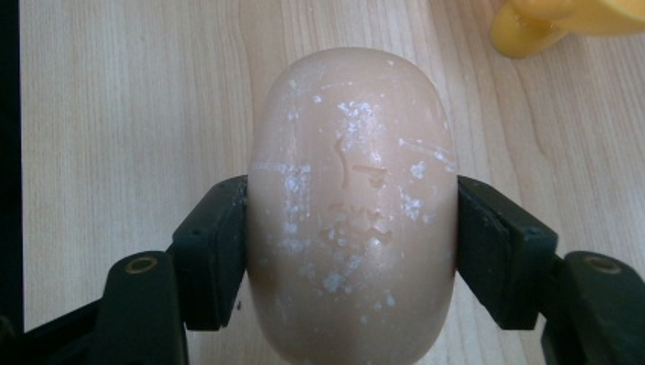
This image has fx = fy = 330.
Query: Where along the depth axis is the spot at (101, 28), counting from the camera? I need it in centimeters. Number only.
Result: 17.4
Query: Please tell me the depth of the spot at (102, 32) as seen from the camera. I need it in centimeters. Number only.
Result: 17.3
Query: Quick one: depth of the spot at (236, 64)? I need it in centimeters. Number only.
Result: 17.0
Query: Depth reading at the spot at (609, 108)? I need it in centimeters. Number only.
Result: 16.5
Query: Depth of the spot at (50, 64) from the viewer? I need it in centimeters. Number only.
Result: 17.1
